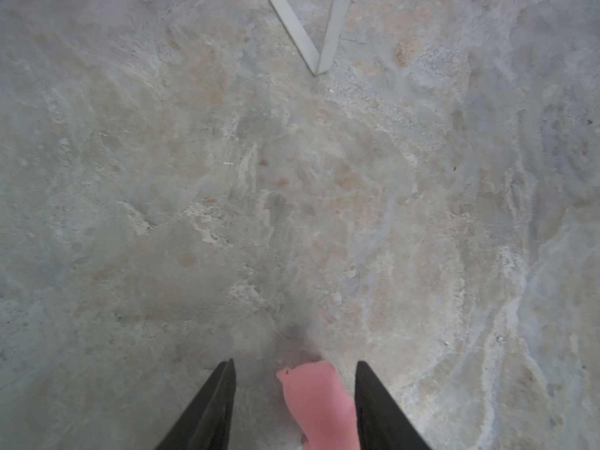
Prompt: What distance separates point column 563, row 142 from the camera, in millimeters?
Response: 195mm

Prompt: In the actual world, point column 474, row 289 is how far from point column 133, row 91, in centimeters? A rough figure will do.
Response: 25cm

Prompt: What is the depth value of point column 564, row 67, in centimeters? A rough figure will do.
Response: 22cm

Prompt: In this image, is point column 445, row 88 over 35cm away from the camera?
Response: no

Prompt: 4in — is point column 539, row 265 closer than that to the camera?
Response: no

